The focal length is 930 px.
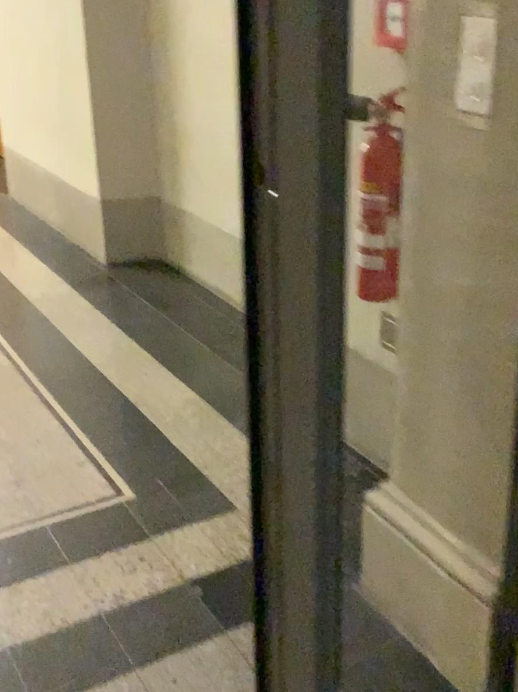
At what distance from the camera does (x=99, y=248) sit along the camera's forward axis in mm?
4492

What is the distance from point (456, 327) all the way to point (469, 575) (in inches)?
18.4

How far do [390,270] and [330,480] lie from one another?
4.18ft

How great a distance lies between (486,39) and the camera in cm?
143

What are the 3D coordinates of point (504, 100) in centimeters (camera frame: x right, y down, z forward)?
(38, -38, 142)

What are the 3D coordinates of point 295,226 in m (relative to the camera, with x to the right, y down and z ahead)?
(0.04, -0.13, 1.02)

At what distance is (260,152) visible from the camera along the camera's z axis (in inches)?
43.4

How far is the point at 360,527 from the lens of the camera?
1.97 m

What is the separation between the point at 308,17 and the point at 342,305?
0.29 metres

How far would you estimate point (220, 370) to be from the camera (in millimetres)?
3239

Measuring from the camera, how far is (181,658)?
1902 mm

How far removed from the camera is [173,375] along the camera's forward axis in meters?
3.20

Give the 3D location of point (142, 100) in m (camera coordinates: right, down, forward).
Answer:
(-0.52, -1.09, 4.12)

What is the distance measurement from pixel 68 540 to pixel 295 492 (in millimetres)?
1298

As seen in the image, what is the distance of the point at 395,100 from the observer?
216 centimetres

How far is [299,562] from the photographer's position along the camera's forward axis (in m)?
1.17

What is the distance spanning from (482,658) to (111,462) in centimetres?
129
